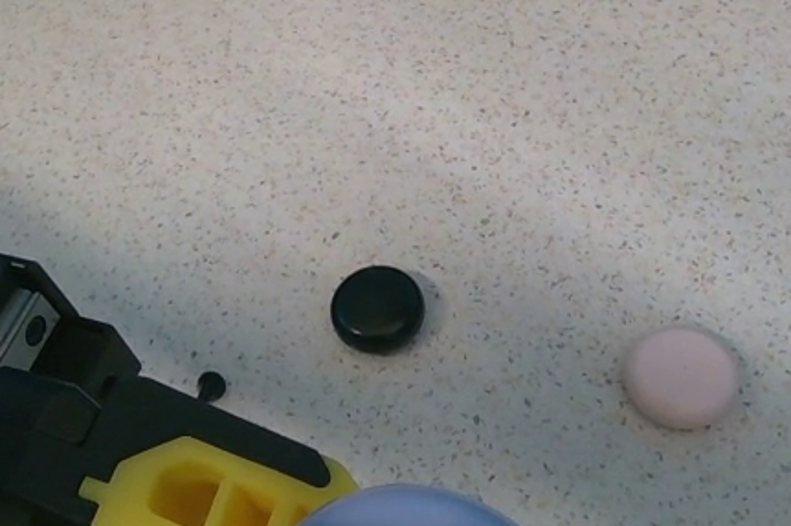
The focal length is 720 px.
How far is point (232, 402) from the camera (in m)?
0.378
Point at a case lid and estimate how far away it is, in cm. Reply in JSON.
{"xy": [457, 521], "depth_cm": 10.0}
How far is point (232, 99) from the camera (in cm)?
48.6
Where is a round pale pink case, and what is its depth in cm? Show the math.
Position in the image: (681, 376)
Edge pixels: (623, 378), (740, 378)
Span in the image = 740 - 623 = 117 px
Real span ≈ 5.1 cm
Depth = focal length · real span / span in the image = 720 · 5.1 / 117 = 31.4 cm
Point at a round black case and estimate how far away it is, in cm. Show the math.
Position in the image: (378, 308)
Edge pixels: (331, 310), (424, 310)
Span in the image = 424 - 331 = 93 px
Real span ≈ 4.8 cm
Depth = focal length · real span / span in the image = 720 · 4.8 / 93 = 37.2 cm
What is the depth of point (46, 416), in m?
0.122
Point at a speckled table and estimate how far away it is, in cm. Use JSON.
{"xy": [522, 103], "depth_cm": 44.4}
